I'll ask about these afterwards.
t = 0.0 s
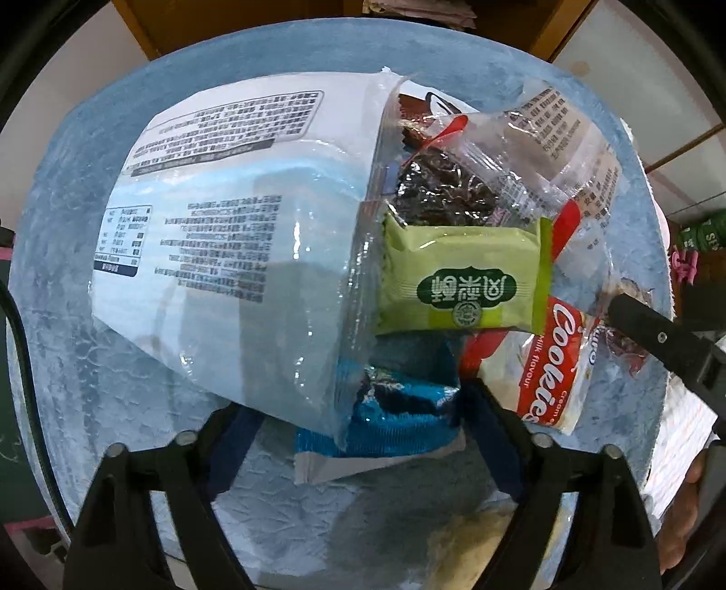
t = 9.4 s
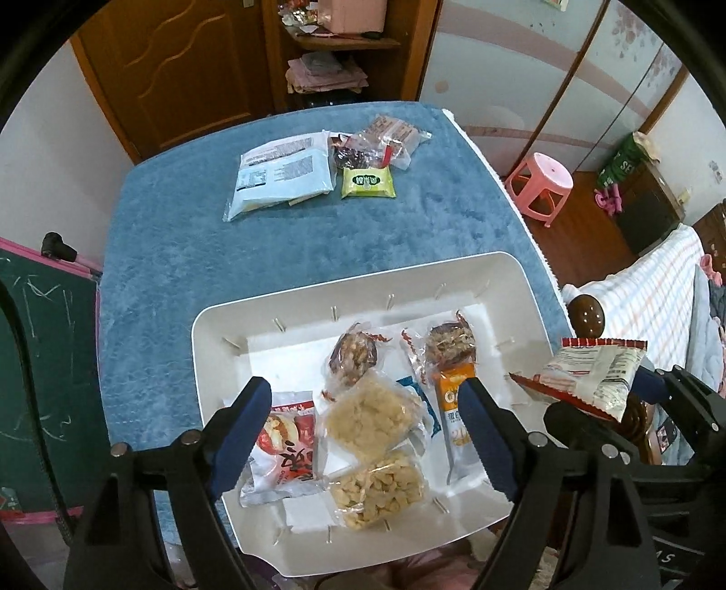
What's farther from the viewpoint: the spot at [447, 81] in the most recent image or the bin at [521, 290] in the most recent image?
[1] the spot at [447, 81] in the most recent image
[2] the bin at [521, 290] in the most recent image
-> 1
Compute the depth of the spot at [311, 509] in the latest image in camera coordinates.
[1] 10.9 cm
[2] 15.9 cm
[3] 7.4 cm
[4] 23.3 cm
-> 4
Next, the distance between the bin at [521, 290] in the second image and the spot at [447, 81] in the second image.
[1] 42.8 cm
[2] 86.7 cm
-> 2
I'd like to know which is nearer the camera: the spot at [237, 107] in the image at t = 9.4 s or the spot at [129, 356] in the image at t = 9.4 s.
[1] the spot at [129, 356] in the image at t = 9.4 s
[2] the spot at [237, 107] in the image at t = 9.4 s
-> 1
